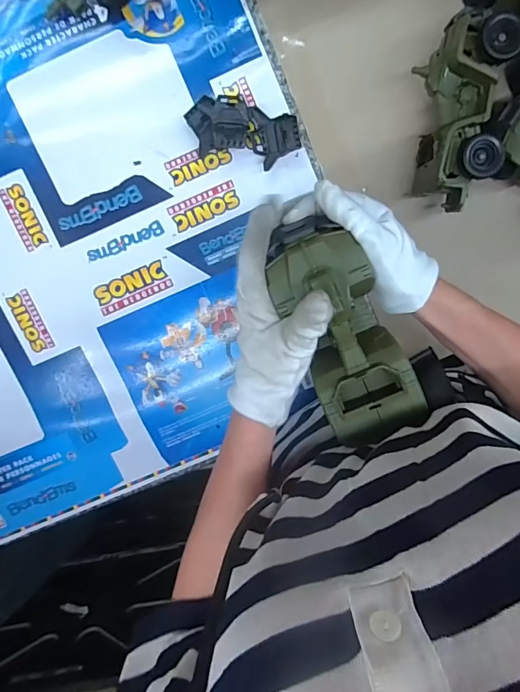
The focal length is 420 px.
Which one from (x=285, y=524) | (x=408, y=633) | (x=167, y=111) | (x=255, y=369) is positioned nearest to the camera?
(x=408, y=633)

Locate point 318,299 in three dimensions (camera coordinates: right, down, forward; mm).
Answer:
(39, -31, 274)

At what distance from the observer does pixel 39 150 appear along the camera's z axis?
1.642 ft

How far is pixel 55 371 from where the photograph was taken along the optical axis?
1.827 feet

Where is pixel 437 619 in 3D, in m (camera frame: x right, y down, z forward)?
(0.073, 0.112, 0.177)

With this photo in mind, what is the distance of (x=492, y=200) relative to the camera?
1.642 feet

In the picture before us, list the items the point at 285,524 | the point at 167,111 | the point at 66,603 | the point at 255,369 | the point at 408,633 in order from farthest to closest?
the point at 66,603
the point at 167,111
the point at 255,369
the point at 285,524
the point at 408,633

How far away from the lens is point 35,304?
54.1 centimetres

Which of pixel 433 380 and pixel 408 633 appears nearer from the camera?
pixel 408 633

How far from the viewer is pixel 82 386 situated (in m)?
0.556

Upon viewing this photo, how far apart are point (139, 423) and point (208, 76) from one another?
0.435m

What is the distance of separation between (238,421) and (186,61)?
1.354 feet

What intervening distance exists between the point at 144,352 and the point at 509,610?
462mm

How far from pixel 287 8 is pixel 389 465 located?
0.503 m

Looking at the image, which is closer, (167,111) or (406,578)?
(406,578)

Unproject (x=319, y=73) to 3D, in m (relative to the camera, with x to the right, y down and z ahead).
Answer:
(0.069, -0.316, 0.468)

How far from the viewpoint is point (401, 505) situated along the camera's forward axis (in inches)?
9.33

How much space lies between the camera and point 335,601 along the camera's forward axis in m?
0.197

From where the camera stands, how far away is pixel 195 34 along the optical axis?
46.7 cm

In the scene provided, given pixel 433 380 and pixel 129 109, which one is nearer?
pixel 433 380

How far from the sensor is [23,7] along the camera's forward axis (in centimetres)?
46.9

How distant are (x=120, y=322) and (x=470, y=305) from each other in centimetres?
40.4

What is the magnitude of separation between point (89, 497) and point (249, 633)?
450mm
